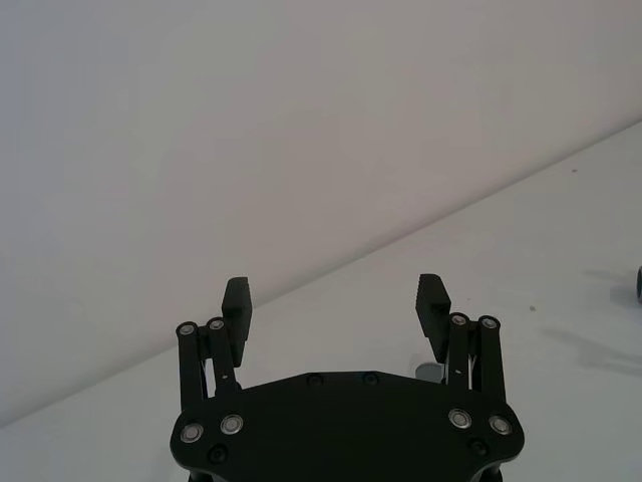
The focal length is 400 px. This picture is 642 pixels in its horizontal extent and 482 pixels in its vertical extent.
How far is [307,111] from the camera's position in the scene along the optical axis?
1.301 feet

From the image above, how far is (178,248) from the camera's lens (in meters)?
0.407

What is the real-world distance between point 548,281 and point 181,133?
365 mm

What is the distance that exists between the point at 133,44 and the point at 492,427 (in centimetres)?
35.3

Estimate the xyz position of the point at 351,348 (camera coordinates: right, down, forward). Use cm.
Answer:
(2.7, 10.6, 36.6)

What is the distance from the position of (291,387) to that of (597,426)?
0.807 feet

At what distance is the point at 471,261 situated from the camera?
41.6cm

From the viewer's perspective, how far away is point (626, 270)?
13.80 inches

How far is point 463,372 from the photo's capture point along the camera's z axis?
13.0cm

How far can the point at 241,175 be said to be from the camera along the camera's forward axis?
40.0cm

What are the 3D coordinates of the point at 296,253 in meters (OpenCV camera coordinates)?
(-0.031, 0.022, 0.468)

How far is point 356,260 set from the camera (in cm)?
51.0

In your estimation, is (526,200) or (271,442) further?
(526,200)

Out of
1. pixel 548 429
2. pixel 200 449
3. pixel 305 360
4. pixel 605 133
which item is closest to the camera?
pixel 200 449

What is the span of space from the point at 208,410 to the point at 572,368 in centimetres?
28.7

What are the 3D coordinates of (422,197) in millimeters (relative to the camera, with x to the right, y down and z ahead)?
(129, -48, 508)

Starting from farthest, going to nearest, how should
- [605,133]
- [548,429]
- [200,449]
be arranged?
[605,133] > [548,429] > [200,449]

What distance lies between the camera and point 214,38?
0.335 m

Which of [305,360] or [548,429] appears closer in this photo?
[548,429]

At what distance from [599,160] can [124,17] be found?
1.883 feet

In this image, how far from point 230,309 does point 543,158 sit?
55.5cm

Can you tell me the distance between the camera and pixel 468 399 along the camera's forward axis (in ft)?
0.355
